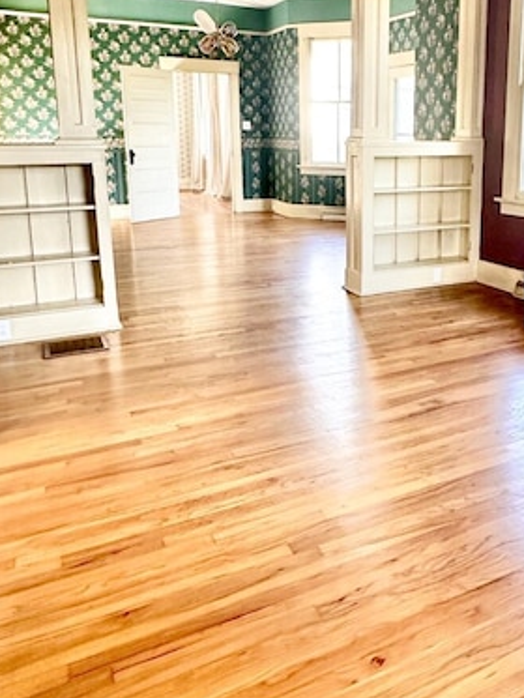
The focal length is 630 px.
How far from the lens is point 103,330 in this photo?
441cm

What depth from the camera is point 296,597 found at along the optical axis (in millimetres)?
1930

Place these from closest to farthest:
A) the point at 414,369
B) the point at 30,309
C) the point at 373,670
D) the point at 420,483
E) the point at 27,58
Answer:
the point at 373,670
the point at 420,483
the point at 414,369
the point at 30,309
the point at 27,58

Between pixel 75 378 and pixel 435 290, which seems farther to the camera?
pixel 435 290

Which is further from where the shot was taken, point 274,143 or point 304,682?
point 274,143

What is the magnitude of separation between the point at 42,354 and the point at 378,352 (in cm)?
199

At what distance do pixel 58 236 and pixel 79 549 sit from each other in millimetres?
2731

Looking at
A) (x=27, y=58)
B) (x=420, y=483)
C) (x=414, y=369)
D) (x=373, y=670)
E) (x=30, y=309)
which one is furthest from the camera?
(x=27, y=58)

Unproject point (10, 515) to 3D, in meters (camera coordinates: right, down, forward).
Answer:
(-0.82, 0.53, 2.47)

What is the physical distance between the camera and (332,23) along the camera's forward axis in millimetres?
7891

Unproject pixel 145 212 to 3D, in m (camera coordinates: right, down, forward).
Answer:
(-1.54, -1.99, 9.07)

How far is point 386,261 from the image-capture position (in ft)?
16.6

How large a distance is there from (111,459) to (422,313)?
249 centimetres

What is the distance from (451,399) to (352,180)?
2261mm

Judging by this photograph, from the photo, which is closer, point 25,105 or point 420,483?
point 420,483

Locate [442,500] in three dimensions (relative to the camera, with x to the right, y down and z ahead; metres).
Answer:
(0.67, 0.52, 2.28)

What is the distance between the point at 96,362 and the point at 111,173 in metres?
5.59

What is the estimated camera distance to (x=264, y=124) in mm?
9186

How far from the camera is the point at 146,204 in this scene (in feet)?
29.6

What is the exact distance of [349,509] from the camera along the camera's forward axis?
229 cm

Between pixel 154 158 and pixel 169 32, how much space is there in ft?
5.70

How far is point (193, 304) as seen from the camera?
4.94 m

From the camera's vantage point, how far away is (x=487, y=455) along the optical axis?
253 centimetres
